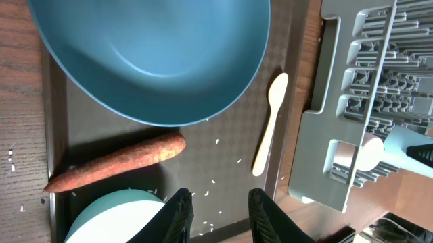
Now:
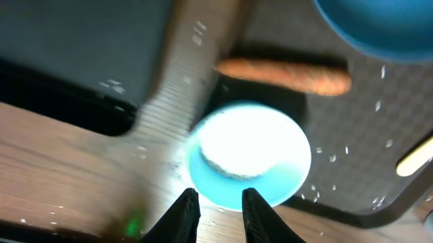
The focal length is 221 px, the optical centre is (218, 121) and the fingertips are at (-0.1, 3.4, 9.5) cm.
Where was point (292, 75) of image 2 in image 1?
[131, 160]
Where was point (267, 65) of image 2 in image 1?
[102, 163]
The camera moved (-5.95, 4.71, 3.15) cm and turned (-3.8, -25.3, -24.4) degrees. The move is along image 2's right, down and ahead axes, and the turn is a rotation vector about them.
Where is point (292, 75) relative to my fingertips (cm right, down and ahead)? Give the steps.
In image 1: (131, 160)
Lens distortion: small
With the camera's turn undone = (131, 160) rotated by (3.8, 25.3, 24.4) degrees = (226, 126)
Parallax in x = 226 - 292 = -66 px
Pixels from centre = 226 - 218 = 8 px
Depth = (focal length · move right - pixels from centre · move ahead) / parallax = (221 · (-5.95) - 8 · 3.15) / (-66) = (-1314.95 - 25.2) / (-66) = -1340.15 / (-66) = 20.3 cm
Right of the camera = (x - centre x) · depth / focal length = (292 - 218) · 20.3 / 221 = 6.8 cm
Down from the camera = (y - centre y) · depth / focal length = (75 - 121) · 20.3 / 221 = -4.2 cm
Offset = (right, down, depth) - fingertips = (6.8, -4.2, 20.3) - (-0.1, 3.4, 9.5) = (6.9, -7.6, 10.8) cm
Between the fingers? no
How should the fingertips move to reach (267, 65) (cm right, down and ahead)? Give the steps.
In image 1: (102, 163)
Lens distortion: small
With the camera's turn undone = (102, 163) rotated by (3.8, 25.3, 24.4) degrees = (204, 118)
Parallax in x = 204 - 267 = -63 px
Pixels from centre = 204 - 218 = -14 px
Depth = (focal length · move right - pixels from centre · move ahead) / parallax = (221 · (-5.95) - (-14) · 3.15) / (-63) = (-1314.95 - (-44.1)) / (-63) = -1270.85 / (-63) = 20.2 cm
Right of the camera = (x - centre x) · depth / focal length = (267 - 218) · 20.2 / 221 = 4.5 cm
Down from the camera = (y - centre y) · depth / focal length = (65 - 121) · 20.2 / 221 = -5.1 cm
Offset = (right, down, depth) - fingertips = (4.5, -5.1, 20.2) - (-0.1, 3.4, 9.5) = (4.6, -8.5, 10.7) cm
Between the fingers? no
